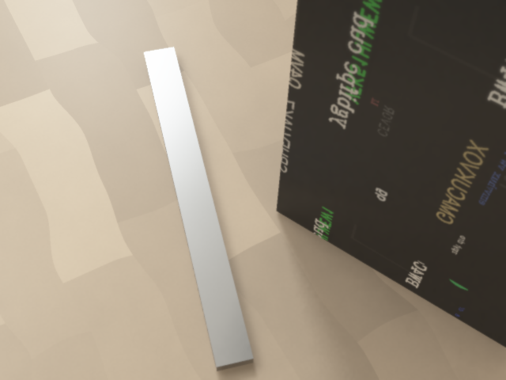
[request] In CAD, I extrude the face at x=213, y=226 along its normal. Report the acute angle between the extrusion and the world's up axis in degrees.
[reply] 0°
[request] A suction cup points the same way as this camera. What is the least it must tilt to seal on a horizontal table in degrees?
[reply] 31°
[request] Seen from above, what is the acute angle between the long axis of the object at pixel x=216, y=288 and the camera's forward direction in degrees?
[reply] 16°
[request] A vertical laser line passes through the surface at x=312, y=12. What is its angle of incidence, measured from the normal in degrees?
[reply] 90°
